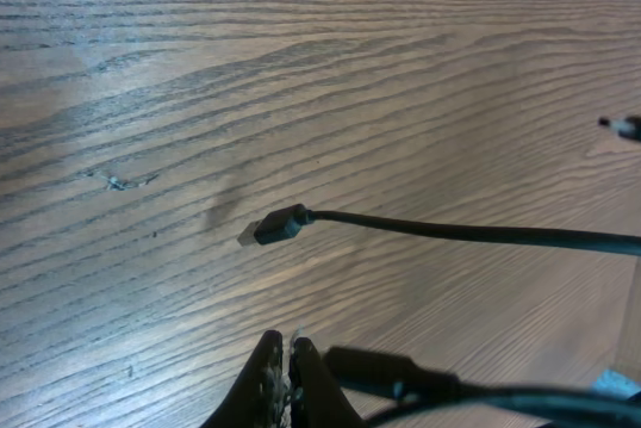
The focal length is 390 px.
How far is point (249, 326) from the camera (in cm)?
21.9
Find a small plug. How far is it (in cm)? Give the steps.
Location: (261, 236)
Opposite edges: (237, 238), (310, 216)
Span in the image = √((310 - 237)² + (238 - 216)²) = 76 px
Actual span ≈ 4.2 cm
Distance = focal length · actual span / span in the image = 390 · 4.2 / 76 = 21.6 cm
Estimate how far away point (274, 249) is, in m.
0.215
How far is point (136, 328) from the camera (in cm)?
18.3
